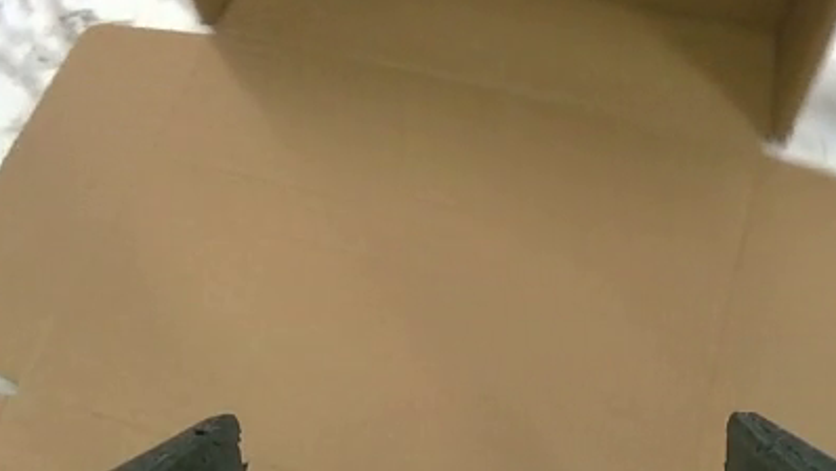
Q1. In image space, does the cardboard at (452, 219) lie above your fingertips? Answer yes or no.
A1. Yes.

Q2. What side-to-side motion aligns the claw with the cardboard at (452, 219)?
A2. Roughly 1.8 centimeters to the left.

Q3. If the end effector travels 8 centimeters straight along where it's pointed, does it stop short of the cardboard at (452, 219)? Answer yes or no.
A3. yes

